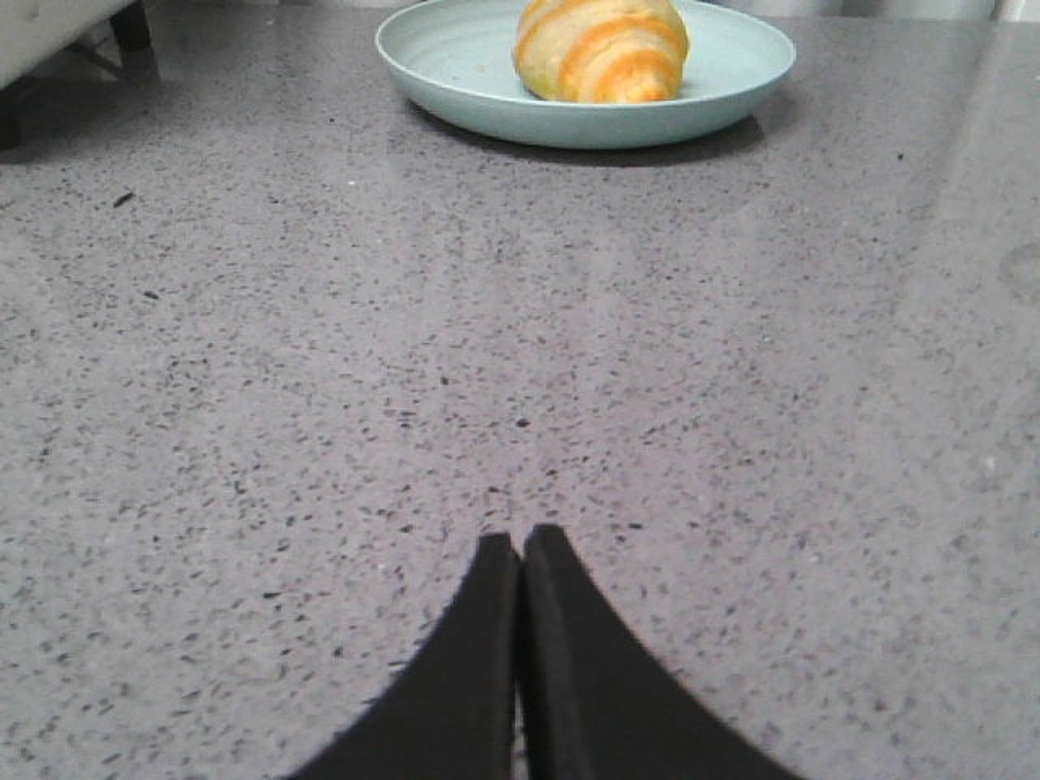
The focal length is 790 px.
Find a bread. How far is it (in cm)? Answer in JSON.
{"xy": [602, 46], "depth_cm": 35.0}
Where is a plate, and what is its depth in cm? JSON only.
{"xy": [454, 56], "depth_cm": 44.2}
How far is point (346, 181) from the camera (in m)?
0.321
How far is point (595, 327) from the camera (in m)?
0.243
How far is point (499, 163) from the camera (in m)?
0.340
